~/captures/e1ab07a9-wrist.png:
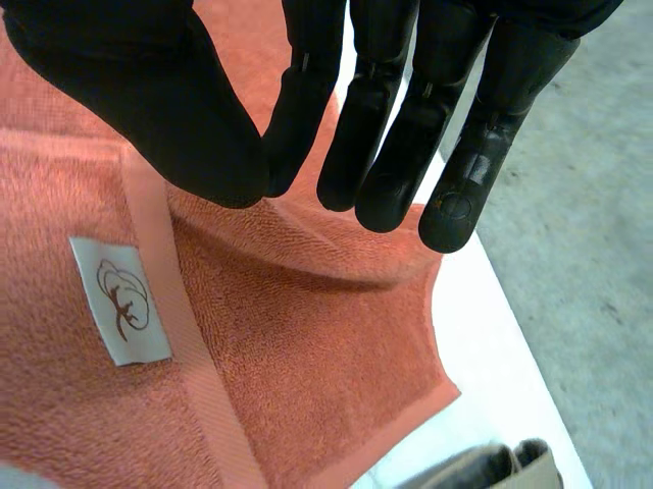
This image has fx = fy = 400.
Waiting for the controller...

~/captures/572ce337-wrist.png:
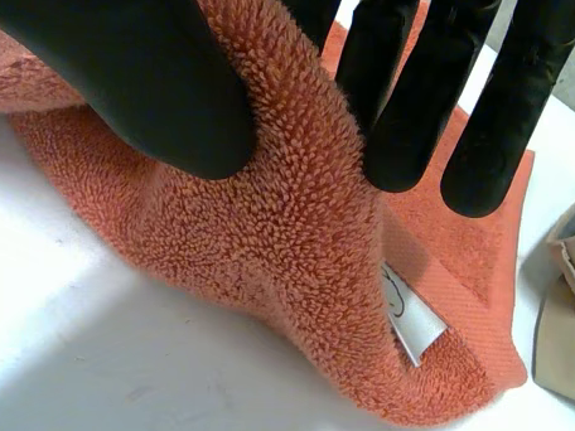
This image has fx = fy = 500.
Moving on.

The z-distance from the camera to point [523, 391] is 8.5 inches.
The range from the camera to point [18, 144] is 7.5 inches.
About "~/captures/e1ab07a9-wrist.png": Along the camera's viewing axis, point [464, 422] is 13.2 inches out.
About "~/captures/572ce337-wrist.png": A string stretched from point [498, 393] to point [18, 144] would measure 8.4 inches.
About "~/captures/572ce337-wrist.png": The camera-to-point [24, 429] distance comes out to 5.3 inches.
